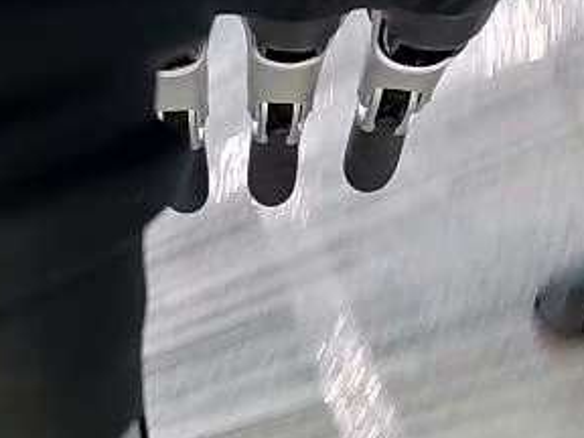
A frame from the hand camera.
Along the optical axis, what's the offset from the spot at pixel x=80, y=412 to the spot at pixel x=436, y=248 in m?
0.531

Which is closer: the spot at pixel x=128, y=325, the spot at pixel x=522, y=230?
spot at pixel x=128, y=325

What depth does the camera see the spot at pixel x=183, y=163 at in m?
0.069

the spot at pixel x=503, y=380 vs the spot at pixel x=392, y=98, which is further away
spot at pixel x=503, y=380

